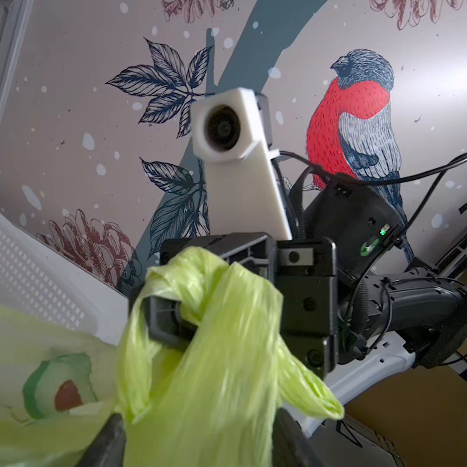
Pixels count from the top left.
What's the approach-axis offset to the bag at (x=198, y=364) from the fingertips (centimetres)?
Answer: roughly 0.9 centimetres
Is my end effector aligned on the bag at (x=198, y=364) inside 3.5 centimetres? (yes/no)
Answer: yes
